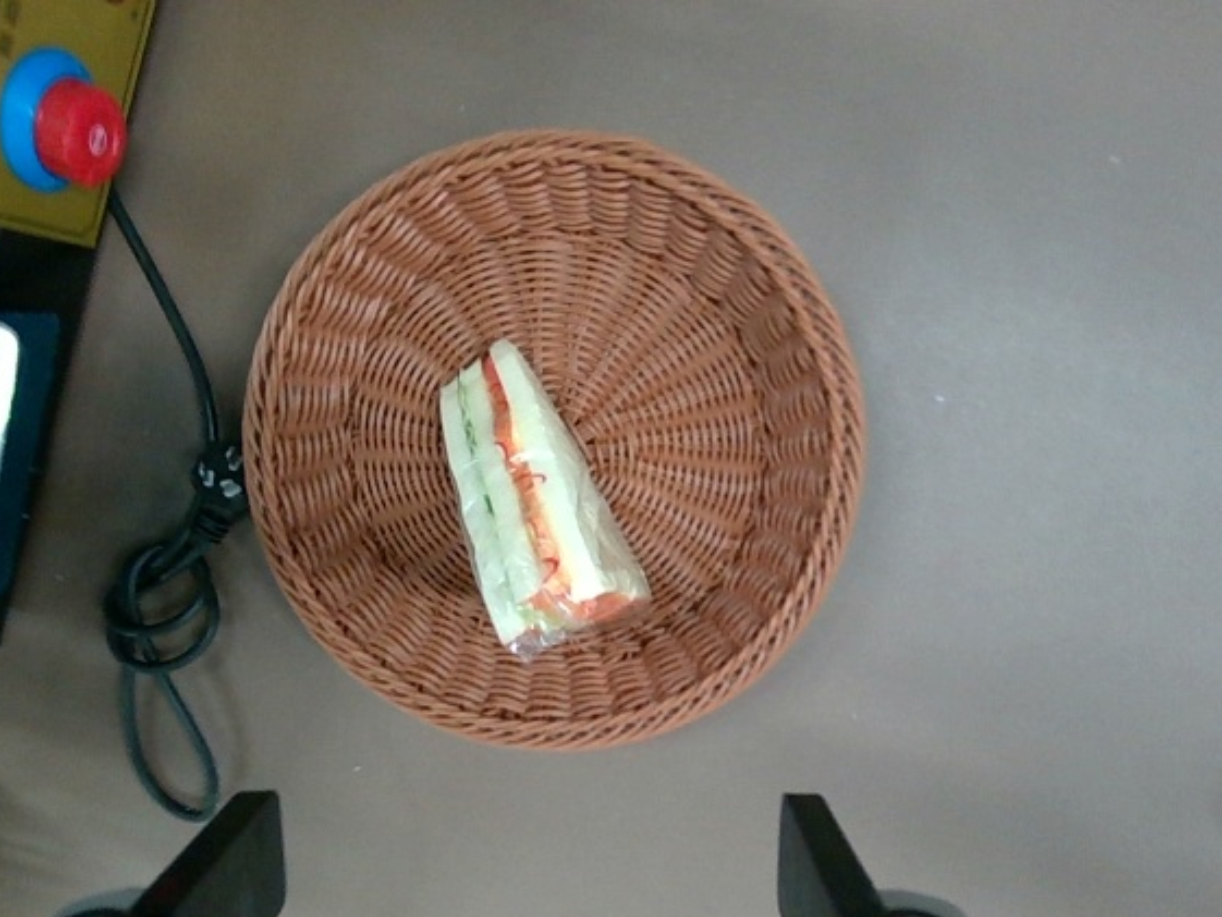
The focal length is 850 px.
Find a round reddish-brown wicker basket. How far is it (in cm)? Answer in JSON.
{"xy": [759, 327], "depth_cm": 41.1}
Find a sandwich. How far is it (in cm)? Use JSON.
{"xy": [530, 506], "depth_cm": 35.8}
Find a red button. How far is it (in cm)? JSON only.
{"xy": [64, 129], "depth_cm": 34.9}
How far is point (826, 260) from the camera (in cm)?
43.1
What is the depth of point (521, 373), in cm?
39.3
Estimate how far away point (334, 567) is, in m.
0.43
